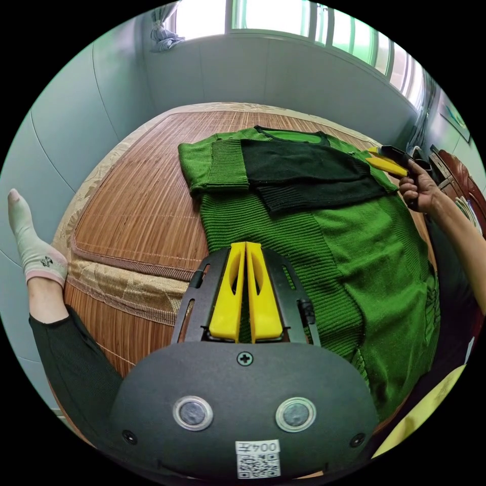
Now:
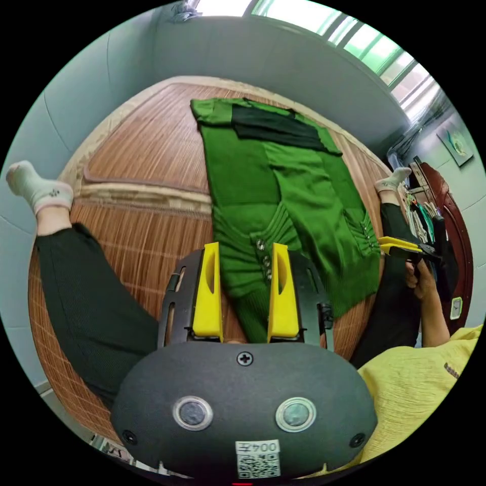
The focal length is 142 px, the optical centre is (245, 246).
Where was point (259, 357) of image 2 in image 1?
on the gripper
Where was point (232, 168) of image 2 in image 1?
[266, 229]
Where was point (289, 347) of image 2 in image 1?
on the gripper
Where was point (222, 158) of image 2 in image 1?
[247, 211]
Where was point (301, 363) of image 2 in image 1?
on the gripper
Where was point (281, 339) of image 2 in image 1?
on the gripper
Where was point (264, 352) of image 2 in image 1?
on the gripper
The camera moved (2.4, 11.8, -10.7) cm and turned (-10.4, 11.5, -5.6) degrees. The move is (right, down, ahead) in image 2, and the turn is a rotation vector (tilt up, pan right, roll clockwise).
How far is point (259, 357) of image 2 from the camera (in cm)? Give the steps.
Match in image 1: it moves with the camera, so can't triangulate
Depth ≈ 4.5 cm
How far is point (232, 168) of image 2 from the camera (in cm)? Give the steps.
Match in image 1: (266, 229)
Lens distortion: too large to triangulate
Depth ≈ 29.1 cm
